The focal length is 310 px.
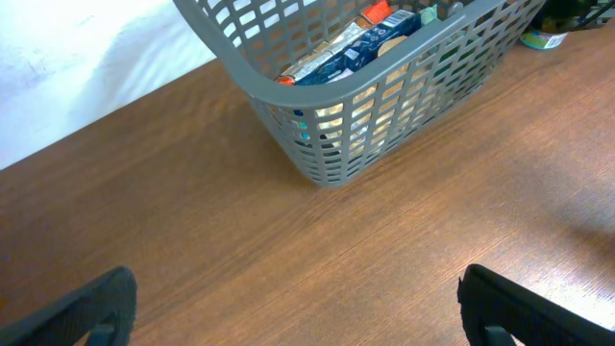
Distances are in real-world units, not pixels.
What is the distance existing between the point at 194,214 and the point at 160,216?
5.7 cm

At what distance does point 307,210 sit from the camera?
18.74 inches

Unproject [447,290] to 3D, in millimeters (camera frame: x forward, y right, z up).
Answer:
(405, 182, -153)

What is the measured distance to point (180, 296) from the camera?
439 mm

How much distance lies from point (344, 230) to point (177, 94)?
1.393 ft

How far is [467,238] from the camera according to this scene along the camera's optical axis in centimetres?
43.2

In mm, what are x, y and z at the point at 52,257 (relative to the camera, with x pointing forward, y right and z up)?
(488, -404, -132)

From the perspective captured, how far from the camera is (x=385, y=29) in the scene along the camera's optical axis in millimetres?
486

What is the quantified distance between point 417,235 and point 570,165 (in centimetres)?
25.9

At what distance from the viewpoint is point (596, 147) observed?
1.543 ft

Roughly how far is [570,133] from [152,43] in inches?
28.32

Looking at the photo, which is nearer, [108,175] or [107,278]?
[107,278]

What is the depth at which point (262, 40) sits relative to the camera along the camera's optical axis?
0.488 metres

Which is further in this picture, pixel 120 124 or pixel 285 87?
pixel 120 124

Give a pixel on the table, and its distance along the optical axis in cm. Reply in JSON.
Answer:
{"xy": [461, 183], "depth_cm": 46.9}

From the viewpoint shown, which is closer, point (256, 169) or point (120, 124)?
point (256, 169)

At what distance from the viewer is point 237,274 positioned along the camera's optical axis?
0.445 meters

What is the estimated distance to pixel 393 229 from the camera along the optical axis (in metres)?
0.450
